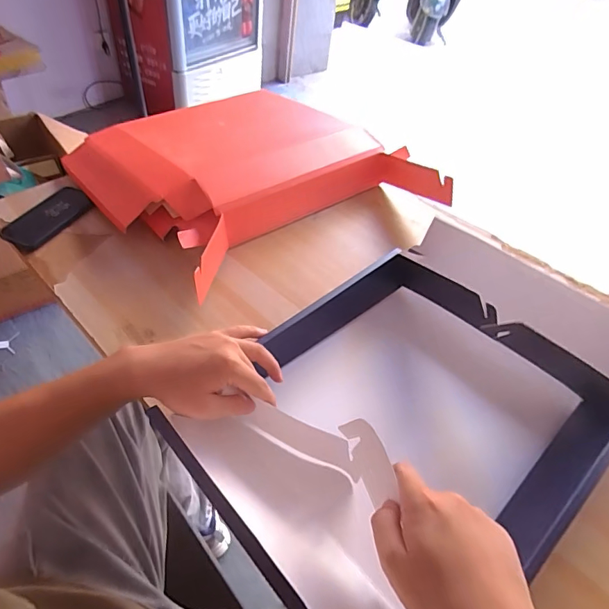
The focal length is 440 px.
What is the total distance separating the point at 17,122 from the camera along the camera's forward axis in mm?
1641

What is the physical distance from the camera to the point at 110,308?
0.60 m

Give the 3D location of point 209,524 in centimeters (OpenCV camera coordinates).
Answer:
(-22.8, 51.7, 100.0)

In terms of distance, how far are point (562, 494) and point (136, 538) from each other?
52.9cm

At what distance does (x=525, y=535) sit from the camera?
1.337 feet

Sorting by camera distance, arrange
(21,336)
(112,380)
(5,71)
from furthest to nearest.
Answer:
(5,71) > (21,336) > (112,380)

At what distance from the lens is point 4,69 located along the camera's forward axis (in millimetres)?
1949

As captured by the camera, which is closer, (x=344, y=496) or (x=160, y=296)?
(x=344, y=496)

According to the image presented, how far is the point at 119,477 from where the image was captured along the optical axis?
2.095ft

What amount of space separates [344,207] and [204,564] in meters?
0.66

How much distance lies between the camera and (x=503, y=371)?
57.8cm

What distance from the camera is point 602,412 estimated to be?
52.0 centimetres

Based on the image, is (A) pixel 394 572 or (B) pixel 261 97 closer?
(A) pixel 394 572

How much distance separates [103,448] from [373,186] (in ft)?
2.22

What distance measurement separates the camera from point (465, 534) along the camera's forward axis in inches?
12.83

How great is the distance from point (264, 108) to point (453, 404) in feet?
2.41

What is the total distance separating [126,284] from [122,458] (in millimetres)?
277

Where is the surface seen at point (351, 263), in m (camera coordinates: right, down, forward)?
(0.073, -0.068, 0.745)

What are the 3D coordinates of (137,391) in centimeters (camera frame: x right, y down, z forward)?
(-16.9, 8.8, 42.1)

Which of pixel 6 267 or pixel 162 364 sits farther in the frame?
pixel 6 267

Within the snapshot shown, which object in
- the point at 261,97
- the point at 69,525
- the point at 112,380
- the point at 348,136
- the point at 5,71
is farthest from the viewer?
the point at 5,71

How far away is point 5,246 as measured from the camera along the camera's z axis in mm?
1262

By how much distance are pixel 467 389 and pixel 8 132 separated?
185.6 centimetres
